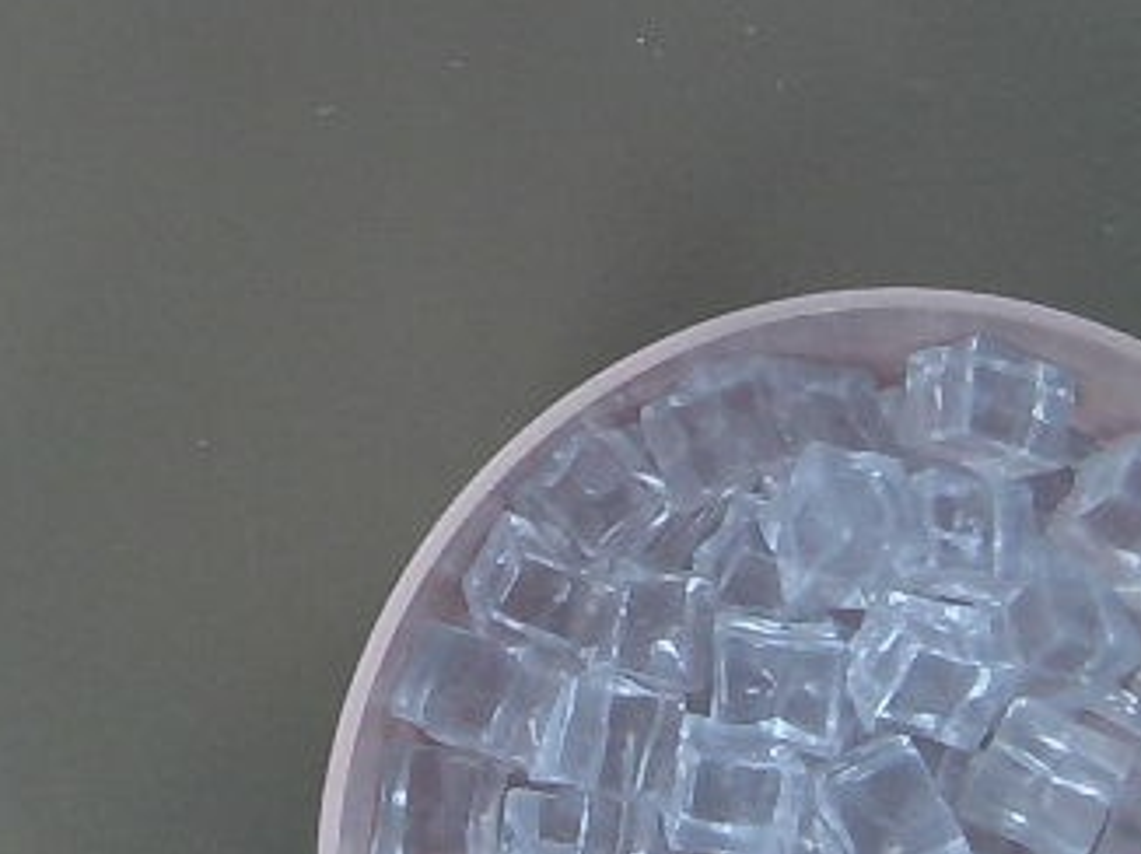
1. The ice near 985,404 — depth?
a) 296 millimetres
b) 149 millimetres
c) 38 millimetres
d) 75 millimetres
a
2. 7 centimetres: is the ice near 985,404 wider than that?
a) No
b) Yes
a
